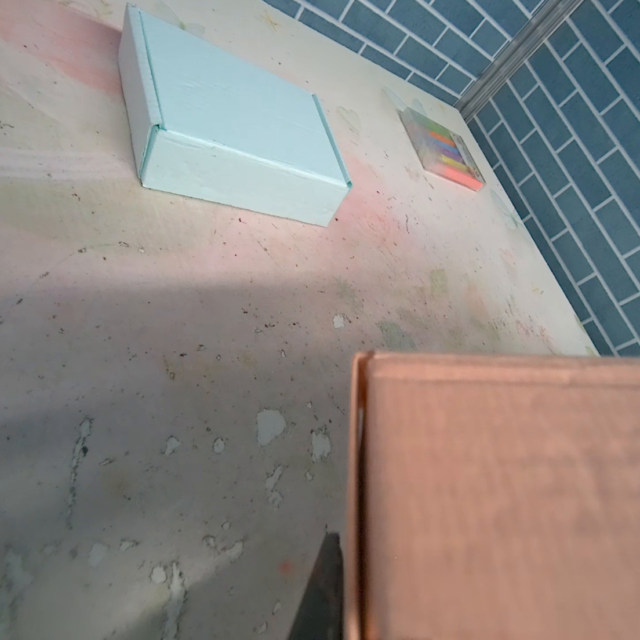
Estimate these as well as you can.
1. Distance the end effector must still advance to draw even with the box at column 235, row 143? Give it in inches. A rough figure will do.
The axial distance from the jaws to the box at column 235, row 143 is 9 inches.
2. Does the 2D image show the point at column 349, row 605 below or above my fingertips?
In the 2D image, the point at column 349, row 605 is below the fingertips.
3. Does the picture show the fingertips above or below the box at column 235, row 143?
In the picture, the fingertips are below the box at column 235, row 143.
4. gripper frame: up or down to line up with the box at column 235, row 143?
For pointing at the box at column 235, row 143, the required vertical shift in gripper coordinates is up.
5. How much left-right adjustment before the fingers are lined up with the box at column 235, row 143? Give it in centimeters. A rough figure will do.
Relative to the jaws, the side-to-side position of the box at column 235, row 143 is 7 centimeters to the left.
